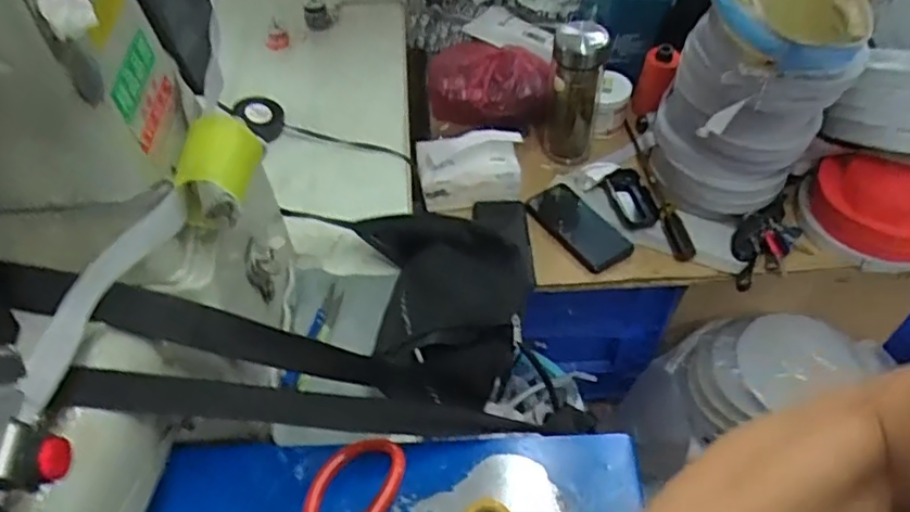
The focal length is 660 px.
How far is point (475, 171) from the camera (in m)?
0.926
